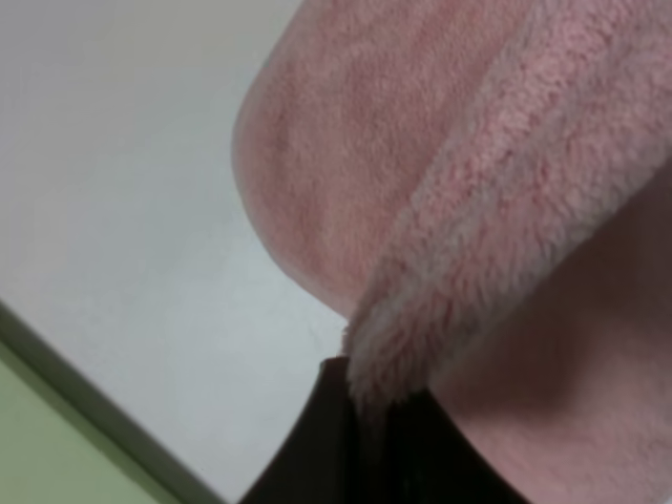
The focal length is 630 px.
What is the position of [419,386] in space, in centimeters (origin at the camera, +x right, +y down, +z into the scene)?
(1.3, 2.2, 10.7)

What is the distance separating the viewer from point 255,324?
0.765 ft

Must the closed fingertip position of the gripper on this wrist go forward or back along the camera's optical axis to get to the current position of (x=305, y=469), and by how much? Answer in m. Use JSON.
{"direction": "back", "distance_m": 0.037}

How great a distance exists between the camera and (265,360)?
236 mm

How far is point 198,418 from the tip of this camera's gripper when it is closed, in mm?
141

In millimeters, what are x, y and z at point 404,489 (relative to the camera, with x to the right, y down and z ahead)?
(9, 35, 95)

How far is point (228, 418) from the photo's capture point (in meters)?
0.24

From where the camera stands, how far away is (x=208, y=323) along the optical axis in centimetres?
23.9

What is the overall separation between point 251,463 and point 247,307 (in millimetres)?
61

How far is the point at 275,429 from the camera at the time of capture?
9.41 inches

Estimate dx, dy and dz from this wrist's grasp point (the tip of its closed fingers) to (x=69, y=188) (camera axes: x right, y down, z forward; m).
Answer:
(-0.105, -0.055, 0.117)

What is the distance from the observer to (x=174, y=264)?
0.773ft

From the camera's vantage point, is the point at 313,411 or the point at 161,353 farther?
the point at 161,353

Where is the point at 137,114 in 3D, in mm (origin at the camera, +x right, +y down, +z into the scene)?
(-72, -50, 227)

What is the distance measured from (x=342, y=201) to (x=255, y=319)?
0.06 m

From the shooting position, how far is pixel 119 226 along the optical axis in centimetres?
23.8

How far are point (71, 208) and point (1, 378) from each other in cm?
7.7

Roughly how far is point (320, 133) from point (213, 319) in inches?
3.20

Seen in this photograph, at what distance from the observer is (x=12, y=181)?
0.25m

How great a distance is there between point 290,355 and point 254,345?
0.047 ft

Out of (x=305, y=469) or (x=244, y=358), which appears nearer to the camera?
(x=305, y=469)

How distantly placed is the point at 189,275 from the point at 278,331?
0.04 metres

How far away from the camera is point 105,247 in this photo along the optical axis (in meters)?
0.24
